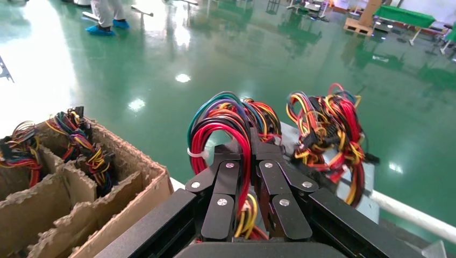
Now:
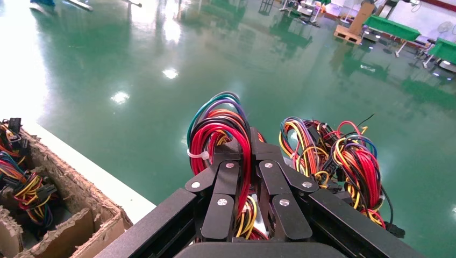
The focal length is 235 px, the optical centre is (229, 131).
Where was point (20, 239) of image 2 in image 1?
[95, 191]
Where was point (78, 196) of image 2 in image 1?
[130, 163]
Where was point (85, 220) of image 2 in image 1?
[137, 180]
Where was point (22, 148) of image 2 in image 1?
[86, 128]
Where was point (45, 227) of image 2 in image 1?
[106, 189]
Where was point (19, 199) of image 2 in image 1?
[89, 164]
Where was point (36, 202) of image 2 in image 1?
[101, 168]
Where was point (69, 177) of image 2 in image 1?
[123, 148]
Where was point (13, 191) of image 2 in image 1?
[85, 158]
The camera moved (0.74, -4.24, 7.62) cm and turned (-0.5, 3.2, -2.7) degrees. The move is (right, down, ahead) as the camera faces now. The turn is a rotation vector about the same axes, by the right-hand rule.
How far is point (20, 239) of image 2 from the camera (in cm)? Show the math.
In image 1: (95, 191)
Lens distortion: small
Corrected for the turn = (95, 191) rotated by (0.5, -3.2, 2.7) degrees = (75, 184)
Disparity in x = 75 − 20 = 55 px
Pixels from centre = 75 − 229 = -154 px
Depth = (focal length × move right − pixels from centre × move ahead) ÷ disparity = (235 × 0.74 − (-154) × 7.62) ÷ 55 = (173.9 − (-1173.48)) ÷ 55 = 1347.38 ÷ 55 = 24.5 cm
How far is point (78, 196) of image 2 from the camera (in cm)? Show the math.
In image 1: (130, 163)
Lens distortion: small
Corrected for the turn = (130, 163) rotated by (0.5, -3.2, 2.7) degrees = (113, 157)
Disparity in y = 157 − 196 = -39 px
Pixels from centre = 157 − 131 = 26 px
Depth = (focal length × move down − pixels from centre × move ahead) ÷ disparity = (235 × (-4.24) − 26 × 7.62) ÷ (-39) = (-996.4 − 198.12) ÷ (-39) = -1194.52 ÷ (-39) = 30.6 cm
